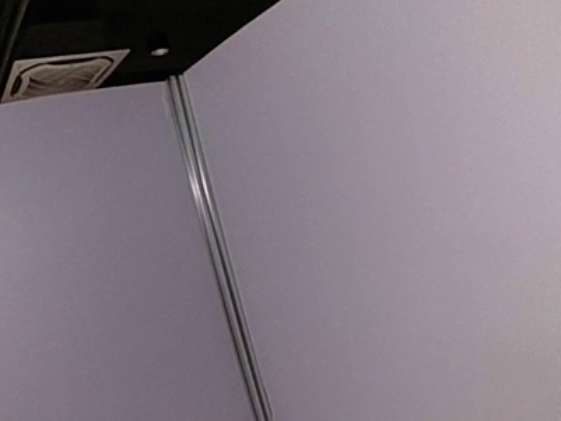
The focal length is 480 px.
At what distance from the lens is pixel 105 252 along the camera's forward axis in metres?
0.853

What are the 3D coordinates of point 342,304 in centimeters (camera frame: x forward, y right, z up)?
(76.2, 9.9, -15.0)

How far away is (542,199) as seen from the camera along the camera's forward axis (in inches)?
19.23

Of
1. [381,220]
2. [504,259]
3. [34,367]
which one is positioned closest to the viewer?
[504,259]

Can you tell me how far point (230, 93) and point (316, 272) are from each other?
367mm

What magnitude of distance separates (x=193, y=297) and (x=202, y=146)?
12.17 inches

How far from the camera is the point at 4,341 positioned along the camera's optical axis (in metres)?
0.708

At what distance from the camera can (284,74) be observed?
76.4 cm

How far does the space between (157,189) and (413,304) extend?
546 millimetres

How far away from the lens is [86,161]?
85.6cm

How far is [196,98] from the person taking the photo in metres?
0.968

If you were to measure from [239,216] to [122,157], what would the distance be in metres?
0.258

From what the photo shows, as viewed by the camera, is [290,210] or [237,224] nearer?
[290,210]

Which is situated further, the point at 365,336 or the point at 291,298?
the point at 291,298

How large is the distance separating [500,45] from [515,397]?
0.437 metres

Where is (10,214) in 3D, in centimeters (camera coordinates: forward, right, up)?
(75.3, -47.0, 0.1)

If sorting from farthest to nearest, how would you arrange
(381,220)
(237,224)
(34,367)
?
(237,224)
(34,367)
(381,220)

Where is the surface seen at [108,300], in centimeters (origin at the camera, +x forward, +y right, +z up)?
(83.9, -31.7, -16.1)

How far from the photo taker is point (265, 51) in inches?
31.00

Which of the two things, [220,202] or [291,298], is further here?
[220,202]

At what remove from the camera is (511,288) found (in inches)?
21.10

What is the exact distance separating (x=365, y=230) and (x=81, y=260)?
50.4cm

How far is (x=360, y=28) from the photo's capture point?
0.637 metres
